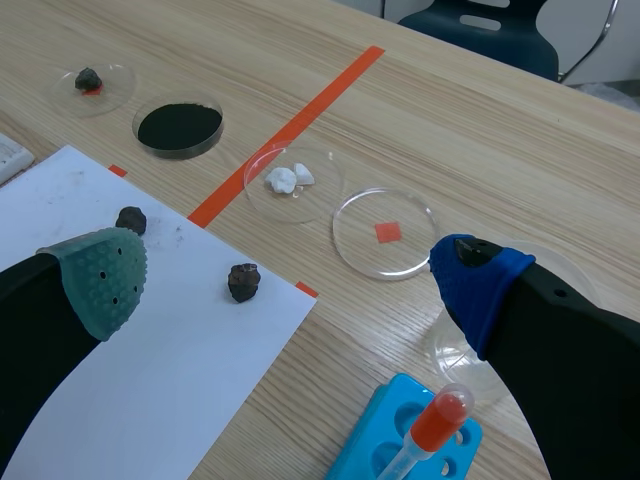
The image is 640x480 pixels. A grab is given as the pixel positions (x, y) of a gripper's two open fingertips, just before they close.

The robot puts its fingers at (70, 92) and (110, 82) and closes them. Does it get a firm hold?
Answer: Yes

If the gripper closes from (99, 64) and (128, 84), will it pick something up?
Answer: No

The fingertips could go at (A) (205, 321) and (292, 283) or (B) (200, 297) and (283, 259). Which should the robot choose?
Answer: B

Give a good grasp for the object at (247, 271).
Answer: [[216, 296], [274, 274]]

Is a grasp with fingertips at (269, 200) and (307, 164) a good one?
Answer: Yes

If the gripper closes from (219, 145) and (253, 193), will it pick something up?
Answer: No

